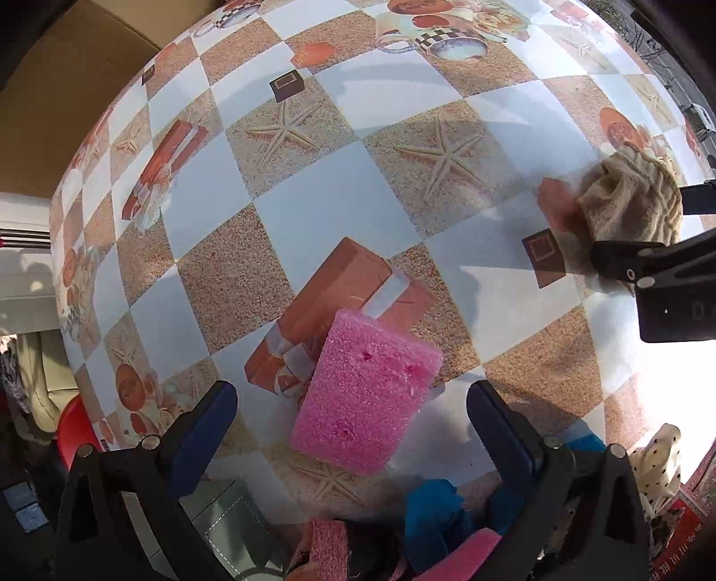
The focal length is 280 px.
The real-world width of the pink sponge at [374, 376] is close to 4.3 cm.
